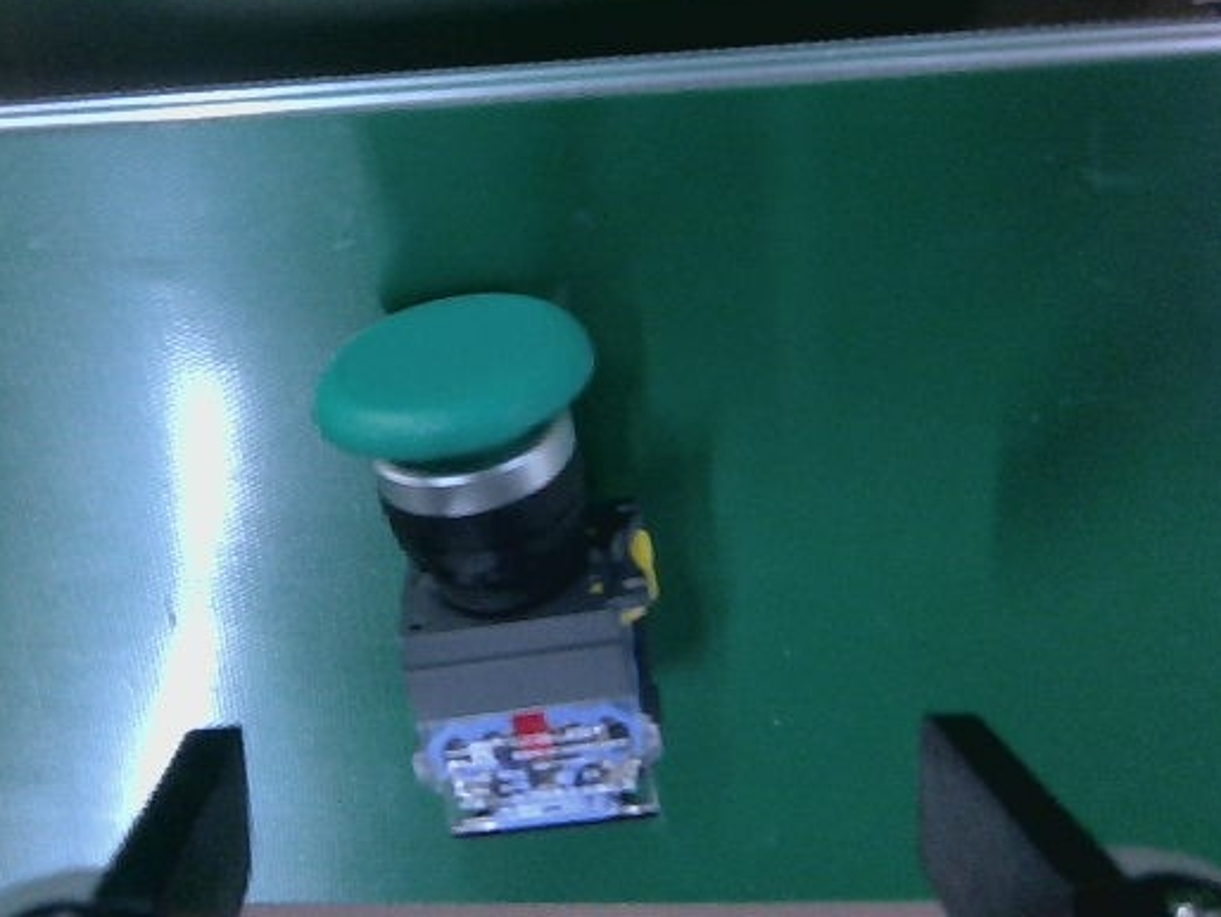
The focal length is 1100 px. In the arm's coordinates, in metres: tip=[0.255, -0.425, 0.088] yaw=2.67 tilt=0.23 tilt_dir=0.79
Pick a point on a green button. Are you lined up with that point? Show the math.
Green button: at (454, 376)
Spot straight below the gripper: (576, 748)
Offset right in the picture: about -0.016 m
Offset up in the picture: about 0.056 m
Picture right, in the arm's axes = (cos(yaw), sin(yaw)) = (cos(2.67), sin(2.67)) = (-0.891, 0.454)
Picture up, in the arm's axes = (-sin(yaw), cos(yaw)) = (-0.454, -0.891)
Move = offset right * picture right + offset up * picture up = -0.016 * (-0.891, 0.454) + 0.056 * (-0.454, -0.891) = (-0.011, -0.057) m
Goal = tip + move = (0.255, -0.425) + (-0.011, -0.057) = (0.244, -0.482) m
Length of the move = sqrt((-0.011)^2 + (-0.057)^2) = 0.058 m
Lined up (within 0.02 m)? 0.058 >= 0.02, so no
